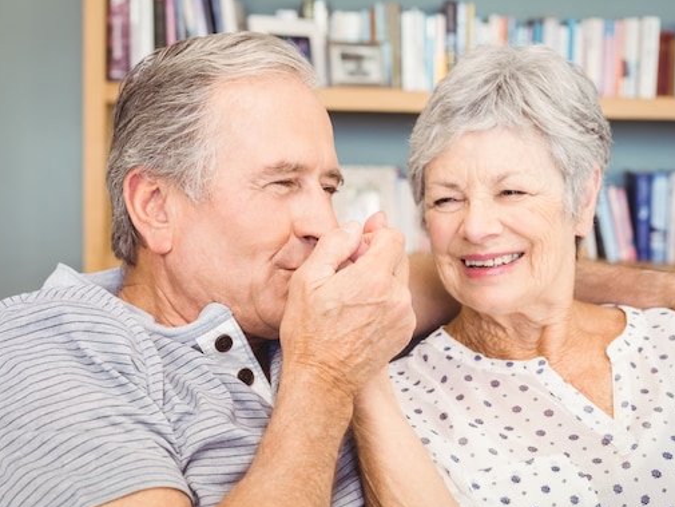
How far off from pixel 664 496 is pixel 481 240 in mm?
469

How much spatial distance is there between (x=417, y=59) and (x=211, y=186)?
70.9 inches

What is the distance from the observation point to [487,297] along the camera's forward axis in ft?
4.91

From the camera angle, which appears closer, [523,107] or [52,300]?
[52,300]

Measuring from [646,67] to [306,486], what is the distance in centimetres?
236

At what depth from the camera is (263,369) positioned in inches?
54.9

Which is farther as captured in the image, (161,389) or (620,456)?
(620,456)

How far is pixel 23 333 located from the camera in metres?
1.11

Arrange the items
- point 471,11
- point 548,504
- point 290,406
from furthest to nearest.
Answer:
point 471,11 → point 548,504 → point 290,406

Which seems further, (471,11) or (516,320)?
(471,11)

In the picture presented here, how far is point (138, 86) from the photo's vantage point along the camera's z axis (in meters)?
1.33

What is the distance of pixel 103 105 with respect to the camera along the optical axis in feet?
8.96

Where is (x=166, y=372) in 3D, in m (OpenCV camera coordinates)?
(-0.22, 0.15, 1.20)

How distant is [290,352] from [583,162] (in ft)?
2.19

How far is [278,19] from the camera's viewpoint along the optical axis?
2.89 m

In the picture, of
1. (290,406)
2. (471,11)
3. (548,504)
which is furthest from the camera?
(471,11)

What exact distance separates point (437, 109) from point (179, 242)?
1.62ft

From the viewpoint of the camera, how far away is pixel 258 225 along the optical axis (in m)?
1.27

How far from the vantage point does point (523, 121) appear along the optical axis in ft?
4.86

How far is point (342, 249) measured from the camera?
120cm

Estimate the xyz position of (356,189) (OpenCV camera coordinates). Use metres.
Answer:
(0.06, -0.21, 3.03)

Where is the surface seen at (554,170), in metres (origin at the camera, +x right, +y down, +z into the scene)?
(0.35, -0.13, 1.51)

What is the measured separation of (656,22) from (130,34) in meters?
1.66
